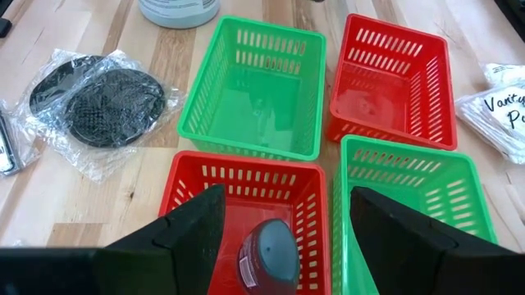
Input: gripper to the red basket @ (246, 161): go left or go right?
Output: Left.
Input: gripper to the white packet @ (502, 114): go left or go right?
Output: Right.
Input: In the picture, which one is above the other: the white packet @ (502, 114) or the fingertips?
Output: The white packet @ (502, 114).
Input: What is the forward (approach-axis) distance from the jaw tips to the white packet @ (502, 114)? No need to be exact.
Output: 18 centimetres.
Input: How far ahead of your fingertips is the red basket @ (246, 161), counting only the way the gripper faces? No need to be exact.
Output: 9 centimetres.
